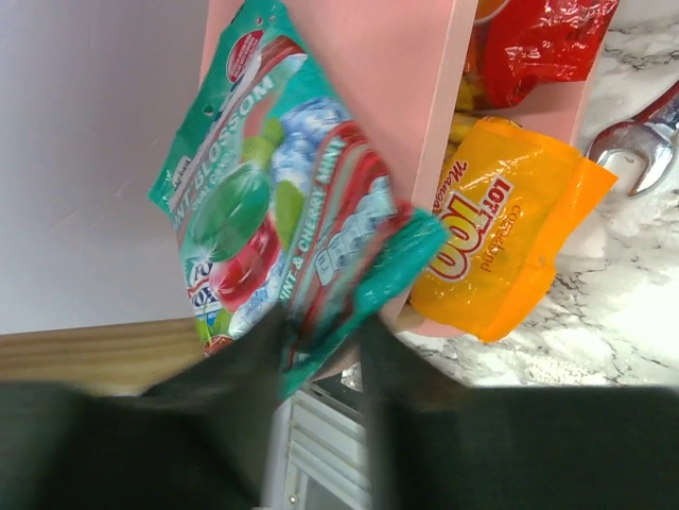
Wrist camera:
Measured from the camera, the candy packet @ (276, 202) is 6.3 inches away.
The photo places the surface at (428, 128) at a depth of 5.9 inches.
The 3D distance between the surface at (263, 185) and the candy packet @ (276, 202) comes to 0.4 inches.
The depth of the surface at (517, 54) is 9.0 inches.
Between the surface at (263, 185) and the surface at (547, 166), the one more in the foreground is the surface at (263, 185).
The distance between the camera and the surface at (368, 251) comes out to 5.2 inches.
